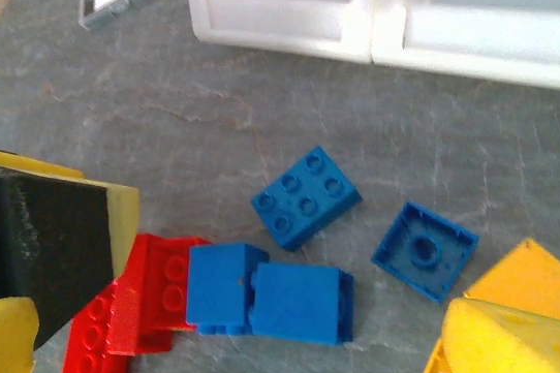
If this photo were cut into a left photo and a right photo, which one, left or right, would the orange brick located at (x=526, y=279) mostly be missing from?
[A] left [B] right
[A]
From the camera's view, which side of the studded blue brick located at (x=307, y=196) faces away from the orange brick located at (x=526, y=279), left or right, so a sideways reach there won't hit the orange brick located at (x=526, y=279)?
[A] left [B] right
[A]
